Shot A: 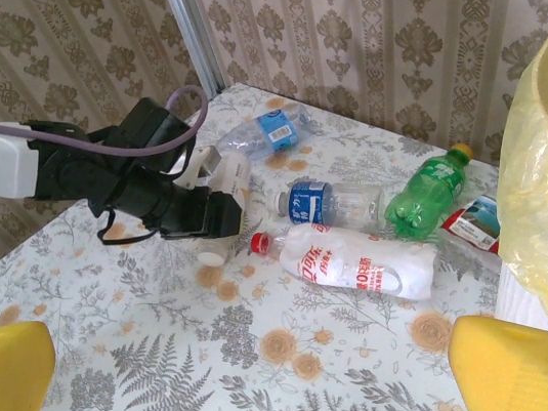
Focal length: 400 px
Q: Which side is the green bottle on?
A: Right
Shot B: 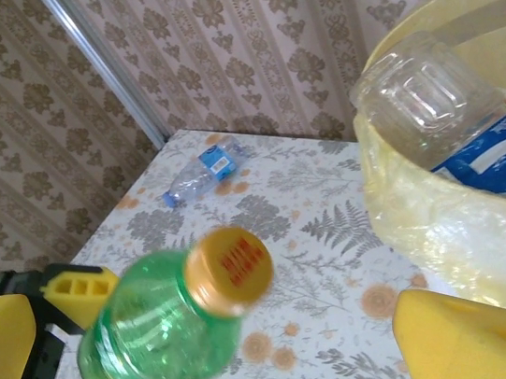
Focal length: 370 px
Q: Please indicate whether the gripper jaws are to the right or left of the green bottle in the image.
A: Right
